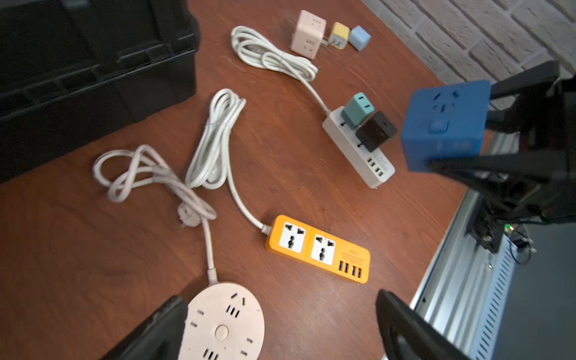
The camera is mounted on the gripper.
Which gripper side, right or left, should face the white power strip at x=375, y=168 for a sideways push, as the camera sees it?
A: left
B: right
B: right

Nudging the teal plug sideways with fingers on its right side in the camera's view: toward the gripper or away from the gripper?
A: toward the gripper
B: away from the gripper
A: toward the gripper

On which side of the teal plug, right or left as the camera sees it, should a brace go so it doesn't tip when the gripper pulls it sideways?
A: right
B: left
B: left

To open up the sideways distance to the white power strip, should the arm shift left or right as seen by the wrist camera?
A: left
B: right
A: left

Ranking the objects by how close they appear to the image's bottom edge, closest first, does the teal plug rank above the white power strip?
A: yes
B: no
B: no

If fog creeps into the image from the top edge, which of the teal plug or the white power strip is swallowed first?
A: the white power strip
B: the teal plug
B: the teal plug

